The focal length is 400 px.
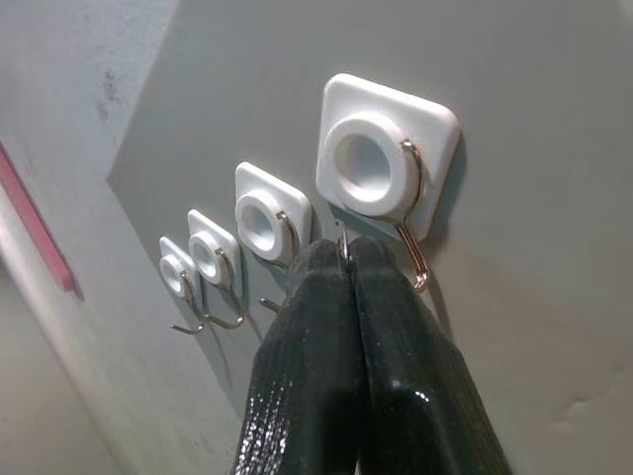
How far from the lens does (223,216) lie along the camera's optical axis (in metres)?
0.204

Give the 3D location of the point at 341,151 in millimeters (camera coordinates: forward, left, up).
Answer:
(121, -8, 25)

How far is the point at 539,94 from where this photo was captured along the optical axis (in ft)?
0.282

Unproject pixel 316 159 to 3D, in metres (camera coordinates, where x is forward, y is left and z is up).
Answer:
(0.142, 0.000, 0.026)

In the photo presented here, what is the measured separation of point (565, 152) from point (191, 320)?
26.3 centimetres

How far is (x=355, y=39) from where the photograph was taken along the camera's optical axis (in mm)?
112

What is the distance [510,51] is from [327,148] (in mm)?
54

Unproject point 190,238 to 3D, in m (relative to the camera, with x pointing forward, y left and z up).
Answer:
(0.222, 0.069, -0.002)

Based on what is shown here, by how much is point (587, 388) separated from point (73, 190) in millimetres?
440

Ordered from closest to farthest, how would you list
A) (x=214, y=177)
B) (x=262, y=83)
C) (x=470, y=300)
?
1. (x=470, y=300)
2. (x=262, y=83)
3. (x=214, y=177)

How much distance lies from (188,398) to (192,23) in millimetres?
338

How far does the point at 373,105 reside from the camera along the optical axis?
0.111 metres

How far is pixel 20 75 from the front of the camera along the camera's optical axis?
38.8 centimetres

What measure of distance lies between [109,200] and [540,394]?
12.90 inches

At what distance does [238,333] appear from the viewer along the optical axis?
9.56 inches

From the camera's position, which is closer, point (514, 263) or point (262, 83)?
point (514, 263)

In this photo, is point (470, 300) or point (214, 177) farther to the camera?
point (214, 177)

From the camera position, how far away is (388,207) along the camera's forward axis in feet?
0.377

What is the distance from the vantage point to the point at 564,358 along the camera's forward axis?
0.106m

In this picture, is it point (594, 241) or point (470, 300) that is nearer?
point (594, 241)

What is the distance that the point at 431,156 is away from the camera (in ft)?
0.342

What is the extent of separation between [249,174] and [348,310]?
10.9 centimetres

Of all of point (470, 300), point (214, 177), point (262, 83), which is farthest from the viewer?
point (214, 177)
